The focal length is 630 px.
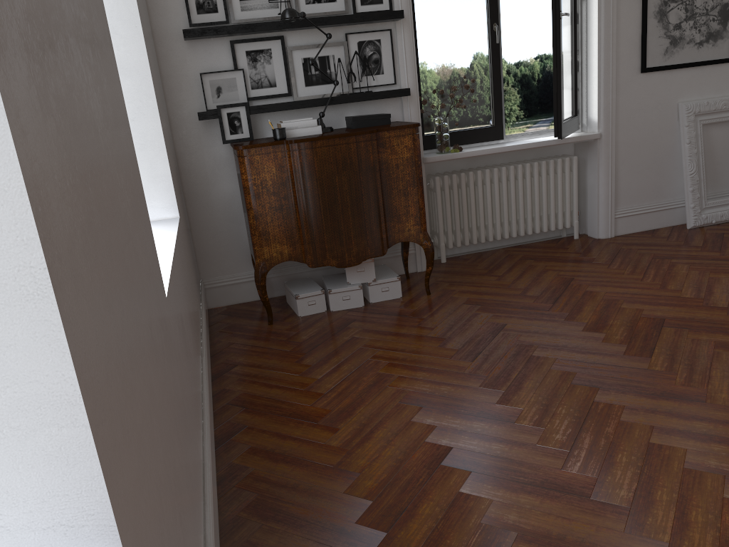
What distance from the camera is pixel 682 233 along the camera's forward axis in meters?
5.37

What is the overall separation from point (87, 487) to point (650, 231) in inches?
219

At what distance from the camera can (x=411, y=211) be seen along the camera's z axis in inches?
170

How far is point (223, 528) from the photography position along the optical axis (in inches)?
90.1

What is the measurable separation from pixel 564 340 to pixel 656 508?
1.47 metres

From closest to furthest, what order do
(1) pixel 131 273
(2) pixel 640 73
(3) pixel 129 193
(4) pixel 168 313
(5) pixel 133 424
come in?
(5) pixel 133 424
(1) pixel 131 273
(3) pixel 129 193
(4) pixel 168 313
(2) pixel 640 73

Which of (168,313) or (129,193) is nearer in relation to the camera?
(129,193)

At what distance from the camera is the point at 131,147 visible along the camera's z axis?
1.85 metres

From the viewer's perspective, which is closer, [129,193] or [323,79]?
[129,193]

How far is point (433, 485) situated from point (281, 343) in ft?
5.86

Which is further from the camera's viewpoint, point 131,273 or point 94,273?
point 131,273

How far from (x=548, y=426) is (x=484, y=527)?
28.2 inches

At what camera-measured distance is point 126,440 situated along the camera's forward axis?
1.03 metres

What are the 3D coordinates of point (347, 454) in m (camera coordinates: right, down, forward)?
(-0.07, 0.71, 2.67)

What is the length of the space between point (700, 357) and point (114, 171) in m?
2.90

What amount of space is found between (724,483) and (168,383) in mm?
1920

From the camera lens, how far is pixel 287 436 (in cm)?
286

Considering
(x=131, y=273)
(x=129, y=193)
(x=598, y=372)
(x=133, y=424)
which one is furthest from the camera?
(x=598, y=372)

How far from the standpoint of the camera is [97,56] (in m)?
1.50

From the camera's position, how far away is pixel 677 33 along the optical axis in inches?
202

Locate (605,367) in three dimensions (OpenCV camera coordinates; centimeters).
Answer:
(121, 40, 317)

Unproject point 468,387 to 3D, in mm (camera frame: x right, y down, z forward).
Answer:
(516, 497, 3120)

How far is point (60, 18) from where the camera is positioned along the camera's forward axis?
1.12m
